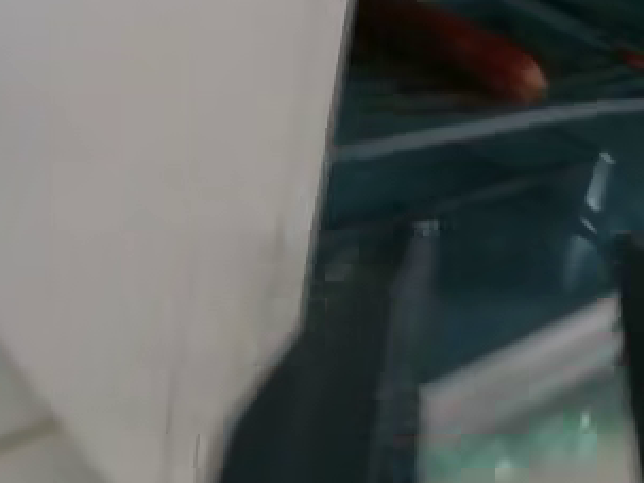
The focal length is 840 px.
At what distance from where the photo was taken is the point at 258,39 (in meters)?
0.152

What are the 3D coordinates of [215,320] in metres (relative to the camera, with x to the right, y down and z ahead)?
(-0.020, 0.016, 0.174)

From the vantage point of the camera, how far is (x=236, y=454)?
0.067m

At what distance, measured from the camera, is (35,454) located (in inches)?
10.26

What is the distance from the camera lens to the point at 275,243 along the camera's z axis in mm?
161

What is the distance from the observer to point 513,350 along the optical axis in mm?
266

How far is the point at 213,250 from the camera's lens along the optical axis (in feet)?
0.565

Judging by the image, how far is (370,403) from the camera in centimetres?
6.7

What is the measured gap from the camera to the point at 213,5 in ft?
0.520

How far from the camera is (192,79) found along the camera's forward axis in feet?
0.550

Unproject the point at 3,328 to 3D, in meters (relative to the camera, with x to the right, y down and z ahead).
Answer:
(-0.098, 0.027, 0.283)

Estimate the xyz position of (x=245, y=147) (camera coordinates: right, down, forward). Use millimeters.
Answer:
(-14, -18, 161)
